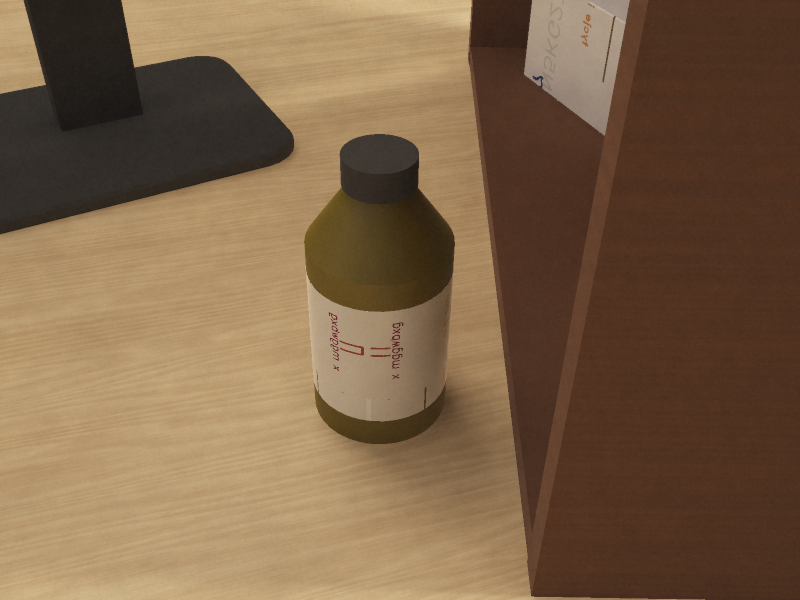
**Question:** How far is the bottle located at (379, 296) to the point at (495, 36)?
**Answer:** Close to 41.0 cm.

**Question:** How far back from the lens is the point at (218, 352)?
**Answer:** The point at (218, 352) sits about 43.1 cm away.

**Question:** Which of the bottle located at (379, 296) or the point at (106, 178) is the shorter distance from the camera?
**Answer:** Closer: the bottle located at (379, 296)

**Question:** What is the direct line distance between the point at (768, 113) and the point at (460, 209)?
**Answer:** Just about 33.6 cm.

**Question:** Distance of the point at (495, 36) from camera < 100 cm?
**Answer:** Yes

